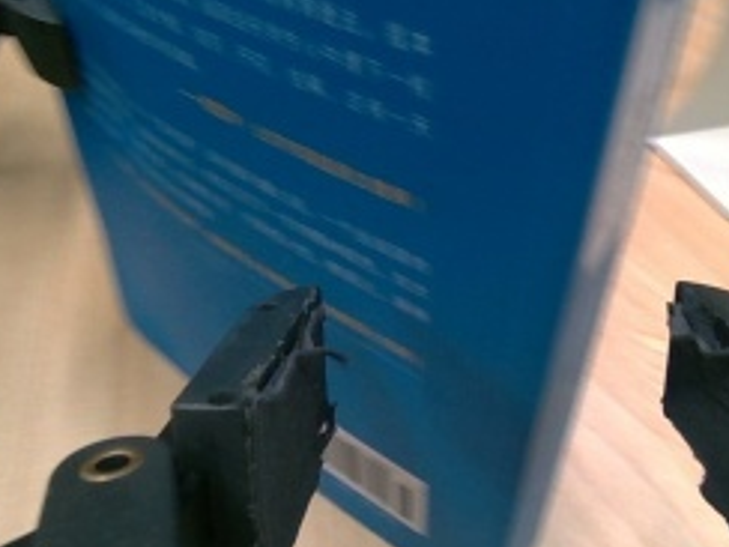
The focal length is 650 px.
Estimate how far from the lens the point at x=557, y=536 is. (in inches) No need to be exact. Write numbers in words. seven inches
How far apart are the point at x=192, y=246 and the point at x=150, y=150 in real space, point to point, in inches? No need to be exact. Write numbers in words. one inch
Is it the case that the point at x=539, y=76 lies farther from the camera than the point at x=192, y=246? no
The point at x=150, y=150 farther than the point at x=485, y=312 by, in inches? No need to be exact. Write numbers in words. two inches
